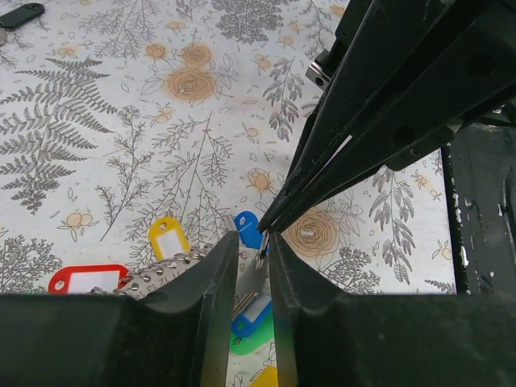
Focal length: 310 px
(1) Looking at this photo, which side of the red tag @ column 72, row 280 holds the yellow tag @ column 167, row 237, right or left?
Solution: Right
(2) To push the red tag @ column 72, row 280 toward the green tag @ column 244, row 346, which side of the red tag @ column 72, row 280 does my hand go on, left or right, from the camera's view?
Solution: Left
(3) With sorted(objs, key=lambda o: o.x), would the yellow tag @ column 167, row 237 appear before or after a detection at the image's centre column?
Solution: Before
(4) If a scanner read this picture from top to bottom, which of the yellow tag @ column 167, row 237 or the green tag @ column 244, row 346 would get scanned first?
Solution: The yellow tag
